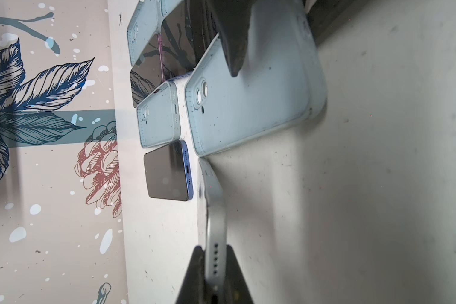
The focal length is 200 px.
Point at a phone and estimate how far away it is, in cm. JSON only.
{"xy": [166, 162], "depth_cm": 28.1}
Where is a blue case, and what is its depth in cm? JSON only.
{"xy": [276, 94], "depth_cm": 12.7}
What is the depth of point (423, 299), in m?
0.086
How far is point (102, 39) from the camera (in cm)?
60.0
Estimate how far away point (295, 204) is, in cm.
13.2
